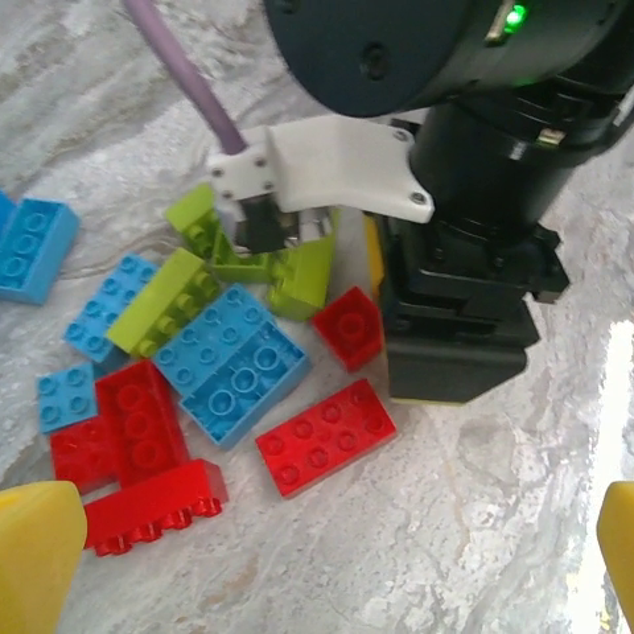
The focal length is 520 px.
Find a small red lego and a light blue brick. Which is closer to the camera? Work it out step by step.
Small red lego: pixel (312, 445), depth ~ 25.3 cm
Light blue brick: pixel (32, 250), depth ~ 31.5 cm
Compare the depths: 25.3 < 31.5
Closer to the camera: small red lego
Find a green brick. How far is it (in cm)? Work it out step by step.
Pixel: (182, 284)
Edge pixels: (126, 351), (204, 263)
Apparent span = sqrt((204 - 126)**2 + (351 - 263)**2) = 118 px
Actual span ~ 6.3 cm
Distance from the camera = focal length * actual span / apparent span = 520 * 6.3 / 118 = 27.8 cm
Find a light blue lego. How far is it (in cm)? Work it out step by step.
Pixel: (267, 369)
Edge pixels: (202, 428), (292, 343)
Apparent span = sqrt((292 - 202)**2 + (428 - 343)**2) = 124 px
Actual span ~ 6.4 cm
Distance from the camera = focal length * actual span / apparent span = 520 * 6.4 / 124 = 26.8 cm
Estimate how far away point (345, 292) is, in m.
0.30
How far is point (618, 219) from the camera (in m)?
0.30
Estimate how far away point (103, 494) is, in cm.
27.2
